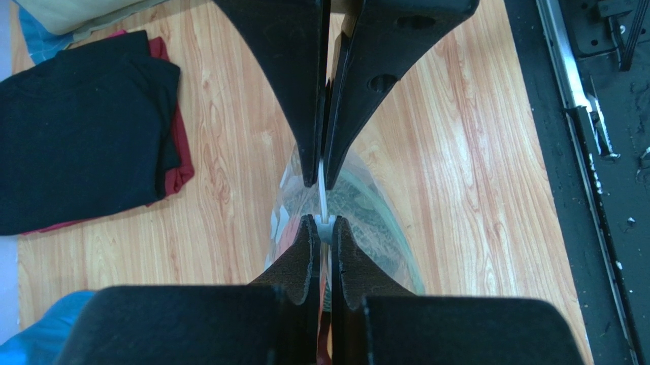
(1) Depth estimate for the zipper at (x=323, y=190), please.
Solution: 14.1 cm
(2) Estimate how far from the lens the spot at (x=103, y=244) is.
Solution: 44.6 cm
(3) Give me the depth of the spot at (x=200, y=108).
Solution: 43.2 cm
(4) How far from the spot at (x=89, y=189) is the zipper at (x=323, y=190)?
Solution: 40.6 cm
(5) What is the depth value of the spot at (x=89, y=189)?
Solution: 41.3 cm
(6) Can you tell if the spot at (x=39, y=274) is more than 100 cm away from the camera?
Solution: nope
